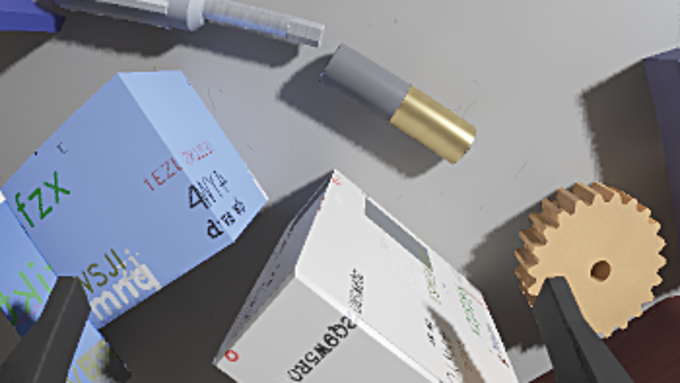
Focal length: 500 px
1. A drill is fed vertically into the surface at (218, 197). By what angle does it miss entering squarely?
Around 90 degrees.
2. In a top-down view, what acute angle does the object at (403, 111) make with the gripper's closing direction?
Around 31 degrees.
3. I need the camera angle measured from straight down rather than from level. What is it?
Around 14 degrees.
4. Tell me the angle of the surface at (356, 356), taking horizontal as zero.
Around 0 degrees.
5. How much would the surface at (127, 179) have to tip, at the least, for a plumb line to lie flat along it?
Around 90 degrees.
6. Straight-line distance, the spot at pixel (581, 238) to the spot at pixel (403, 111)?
Around 7 centimetres.
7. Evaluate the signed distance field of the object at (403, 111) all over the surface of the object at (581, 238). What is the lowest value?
Around 3 centimetres.
